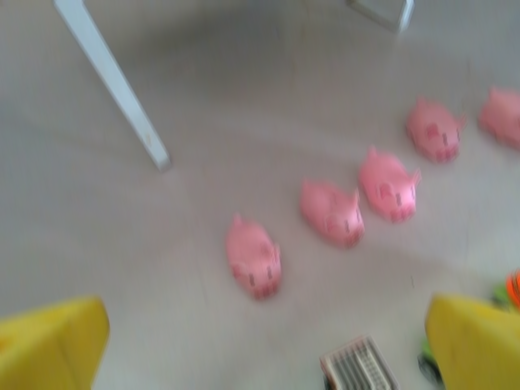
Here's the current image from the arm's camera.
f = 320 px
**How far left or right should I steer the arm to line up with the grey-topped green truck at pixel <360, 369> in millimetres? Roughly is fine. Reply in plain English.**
My estimate is 45 mm right.

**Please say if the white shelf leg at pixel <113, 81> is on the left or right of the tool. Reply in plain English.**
Left!

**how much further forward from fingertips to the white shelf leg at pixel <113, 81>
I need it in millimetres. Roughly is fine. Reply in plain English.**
Something like 136 mm.

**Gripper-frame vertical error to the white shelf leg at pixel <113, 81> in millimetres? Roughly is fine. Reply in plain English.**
Move 50 mm up.

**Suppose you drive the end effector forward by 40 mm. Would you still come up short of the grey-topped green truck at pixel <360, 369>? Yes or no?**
No.

